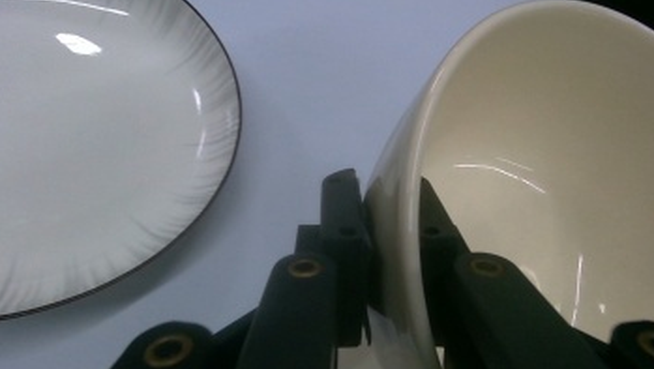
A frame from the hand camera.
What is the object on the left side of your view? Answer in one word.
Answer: Plate
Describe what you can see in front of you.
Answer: A white plate with a thin dark rim lies on a pale, bluish-white surface at the left. On the right, a cream-colored bowl has its wall between the two dark fingers of my gripper. Light reflects off the glossy surfaces of both dishes.
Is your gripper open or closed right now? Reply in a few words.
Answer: Closed on the bowl's wall
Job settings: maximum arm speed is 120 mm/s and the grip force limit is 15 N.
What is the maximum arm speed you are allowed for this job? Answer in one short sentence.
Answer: My maximum arm speed is 120 mm/s.
How much distance separates the camera from the spot at (139, 165)? No need to be exact.
Answer: Approx. 194 mm.
Let me know how far beyond the spot at (623, 36) the spot at (242, 184) sits along the viewing direction. No need to be exact.
Answer: Approx. 123 mm.
Who's closer to the camera, the white dark-rimmed plate @ (57, 130) or the spot at (609, 23)?
Answer: The spot at (609, 23).
